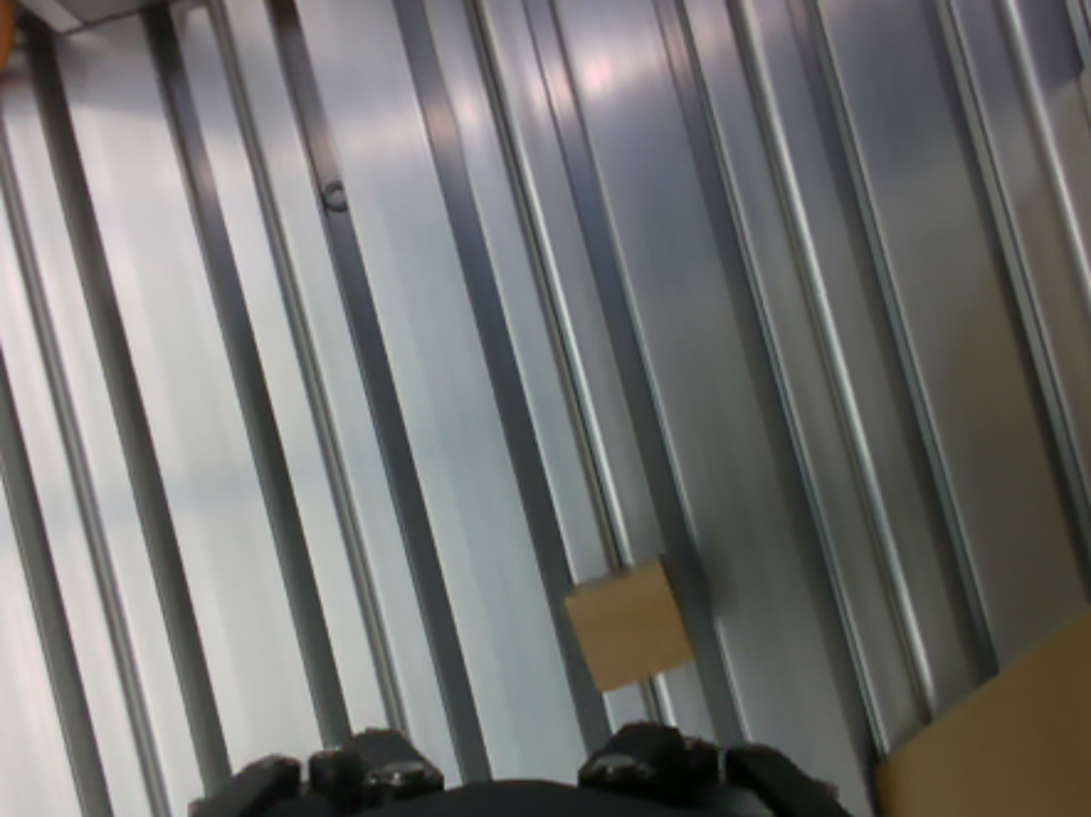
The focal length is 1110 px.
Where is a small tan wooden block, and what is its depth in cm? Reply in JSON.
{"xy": [625, 615], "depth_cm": 32.6}
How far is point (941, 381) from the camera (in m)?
0.345
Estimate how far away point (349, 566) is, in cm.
35.2
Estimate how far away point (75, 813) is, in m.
0.353
